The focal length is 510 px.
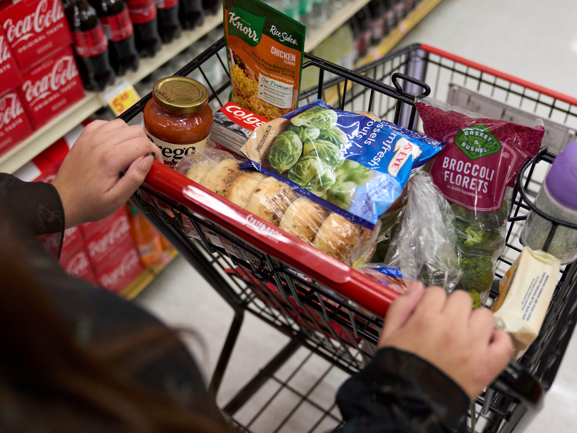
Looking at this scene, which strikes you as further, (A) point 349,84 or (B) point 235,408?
(A) point 349,84

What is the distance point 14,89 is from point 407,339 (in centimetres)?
116

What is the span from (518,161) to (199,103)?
517 mm

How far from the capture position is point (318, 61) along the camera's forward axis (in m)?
0.96

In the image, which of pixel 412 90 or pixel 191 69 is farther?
pixel 412 90

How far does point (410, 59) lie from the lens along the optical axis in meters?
1.19

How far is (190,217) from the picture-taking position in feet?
2.58

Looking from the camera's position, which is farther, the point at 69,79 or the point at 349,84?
the point at 349,84

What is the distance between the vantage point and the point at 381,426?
0.57 metres

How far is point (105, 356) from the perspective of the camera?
444 mm

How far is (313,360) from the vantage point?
1.68 meters

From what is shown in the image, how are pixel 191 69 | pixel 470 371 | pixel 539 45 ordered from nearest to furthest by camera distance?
pixel 470 371
pixel 191 69
pixel 539 45

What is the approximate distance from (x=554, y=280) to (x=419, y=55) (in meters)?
0.70

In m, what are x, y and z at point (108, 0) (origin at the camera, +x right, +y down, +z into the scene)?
(-0.50, -0.60, 1.41)

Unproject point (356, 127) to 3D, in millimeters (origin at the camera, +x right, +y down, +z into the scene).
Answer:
(114, -150, 852)

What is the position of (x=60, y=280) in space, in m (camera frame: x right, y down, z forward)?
(-0.22, 0.06, 0.48)

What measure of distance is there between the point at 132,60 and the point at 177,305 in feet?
2.91

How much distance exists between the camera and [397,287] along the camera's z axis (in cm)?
74

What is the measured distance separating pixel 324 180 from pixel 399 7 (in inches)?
87.0

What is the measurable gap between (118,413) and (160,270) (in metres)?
1.57

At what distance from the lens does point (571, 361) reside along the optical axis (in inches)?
65.1

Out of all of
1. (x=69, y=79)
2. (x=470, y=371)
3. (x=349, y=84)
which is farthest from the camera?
(x=349, y=84)

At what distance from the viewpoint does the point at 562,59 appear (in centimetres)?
266
